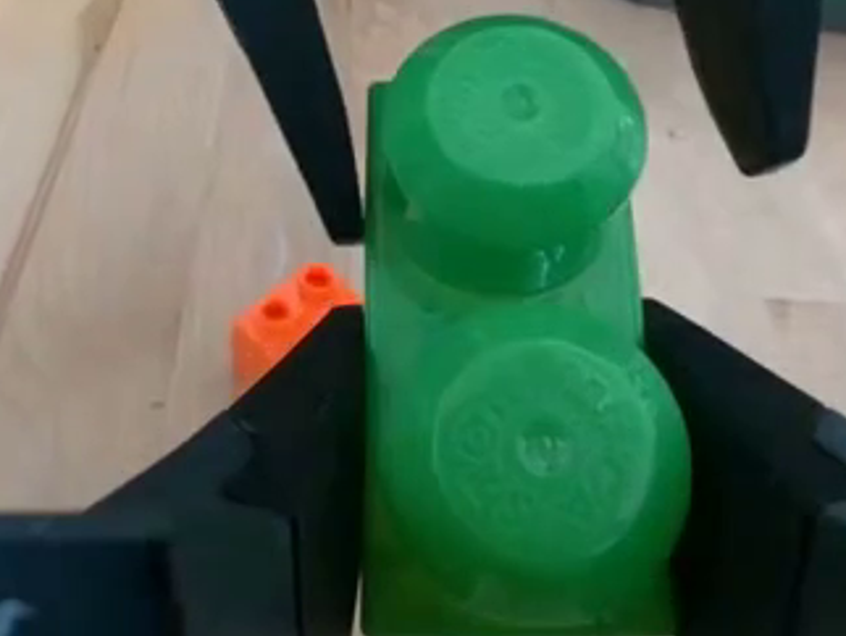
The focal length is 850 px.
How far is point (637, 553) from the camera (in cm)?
6.8
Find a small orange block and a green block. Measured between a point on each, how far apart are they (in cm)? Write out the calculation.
Small orange block: pixel (277, 321), depth ≈ 21.3 cm
Green block: pixel (529, 437), depth ≈ 6.8 cm
Difference across the image ≈ 4.2 cm
Depth difference = 21.3 - 6.8 = 14.5 cm
Distance = sqrt(difference across the image^2 + depth difference^2) = sqrt(4.2^2 + 14.5^2) = 15.1 cm
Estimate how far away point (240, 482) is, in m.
0.063
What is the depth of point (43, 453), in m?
0.200
